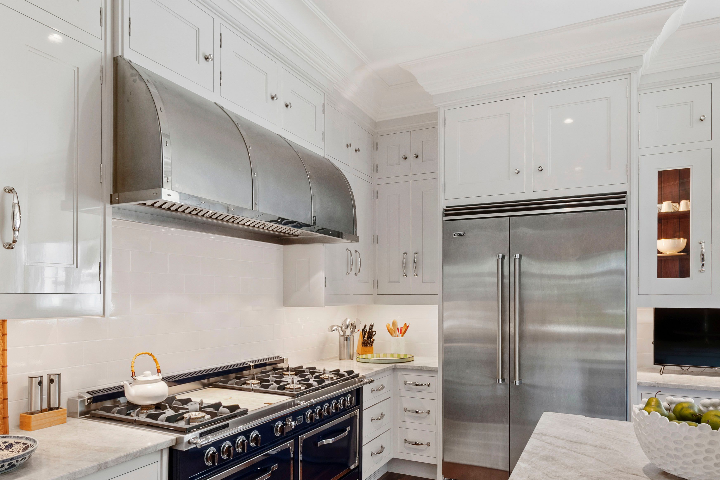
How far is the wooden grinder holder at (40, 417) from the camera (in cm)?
195.9
